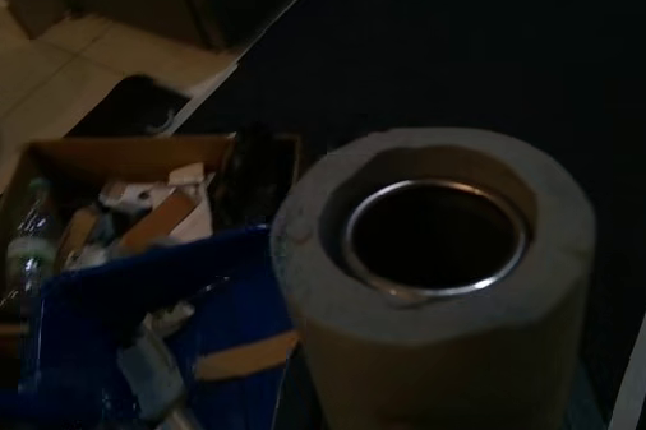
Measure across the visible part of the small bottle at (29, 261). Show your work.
Real span ≈ 20.5 cm
Opposite edges: (21, 315), (43, 179)
Span in the image = √((43 − 21)² + (315 − 179)²) = 138 px
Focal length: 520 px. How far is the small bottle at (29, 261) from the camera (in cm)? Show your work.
Distance = focal length × real span / span in the image = 520 × 20.5 / 138 = 77.2 cm
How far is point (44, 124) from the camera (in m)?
1.093
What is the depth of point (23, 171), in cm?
81.1
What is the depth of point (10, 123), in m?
1.106
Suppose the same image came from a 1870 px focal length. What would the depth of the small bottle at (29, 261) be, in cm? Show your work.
Distance = focal length × real span / span in the image = 1870 × 20.5 / 138 = 277.8 cm
